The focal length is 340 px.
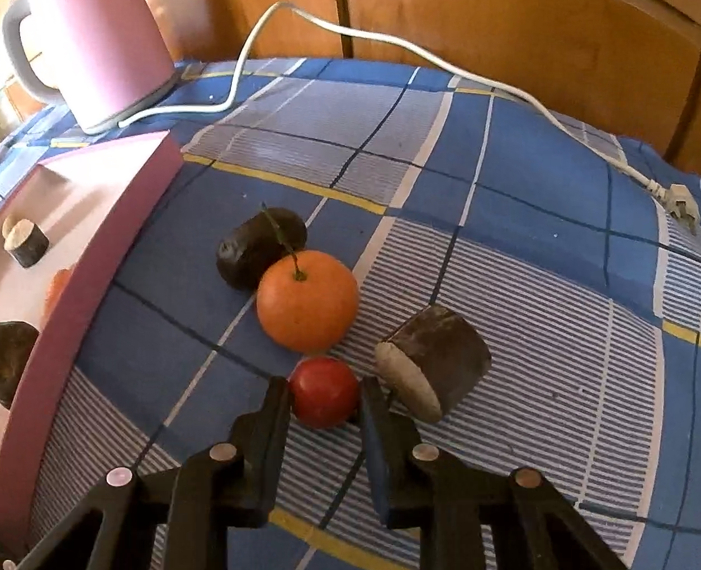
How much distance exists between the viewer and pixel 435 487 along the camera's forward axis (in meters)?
0.064

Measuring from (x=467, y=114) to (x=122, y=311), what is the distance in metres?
0.267

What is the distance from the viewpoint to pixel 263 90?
0.942ft

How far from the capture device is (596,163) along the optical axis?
174 mm

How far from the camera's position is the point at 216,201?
19.6 cm

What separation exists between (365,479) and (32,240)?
10.27 inches

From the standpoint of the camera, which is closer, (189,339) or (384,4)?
(189,339)

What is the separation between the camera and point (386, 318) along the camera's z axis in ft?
0.487

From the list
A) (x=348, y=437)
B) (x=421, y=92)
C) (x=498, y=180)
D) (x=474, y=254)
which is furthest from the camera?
(x=421, y=92)

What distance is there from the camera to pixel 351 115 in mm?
247

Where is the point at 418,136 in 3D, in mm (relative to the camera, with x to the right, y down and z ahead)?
(50, -106, 227)

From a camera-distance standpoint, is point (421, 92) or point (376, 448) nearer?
point (376, 448)

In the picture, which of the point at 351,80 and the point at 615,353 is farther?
the point at 351,80

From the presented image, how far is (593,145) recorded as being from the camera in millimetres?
225

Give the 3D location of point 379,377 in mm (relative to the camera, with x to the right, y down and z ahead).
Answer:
(12, 36, 133)

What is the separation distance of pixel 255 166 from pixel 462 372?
0.599ft

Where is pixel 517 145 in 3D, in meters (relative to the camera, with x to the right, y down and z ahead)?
(0.118, -0.097, 0.206)

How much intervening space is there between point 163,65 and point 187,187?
238 mm

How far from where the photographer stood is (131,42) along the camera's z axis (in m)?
0.245

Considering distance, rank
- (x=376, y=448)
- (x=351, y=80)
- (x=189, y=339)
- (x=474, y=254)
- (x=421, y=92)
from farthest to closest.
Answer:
1. (x=351, y=80)
2. (x=421, y=92)
3. (x=474, y=254)
4. (x=189, y=339)
5. (x=376, y=448)

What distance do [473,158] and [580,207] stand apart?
78 mm

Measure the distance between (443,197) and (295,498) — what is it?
0.169 m

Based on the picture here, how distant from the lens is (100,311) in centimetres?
15.2
